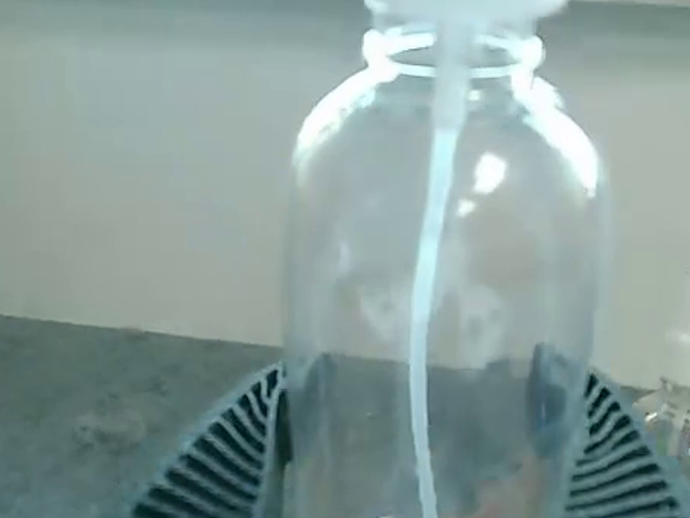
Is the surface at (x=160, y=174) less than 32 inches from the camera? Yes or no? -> Yes
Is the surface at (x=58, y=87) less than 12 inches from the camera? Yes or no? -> No
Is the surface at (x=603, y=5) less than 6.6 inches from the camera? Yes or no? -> No
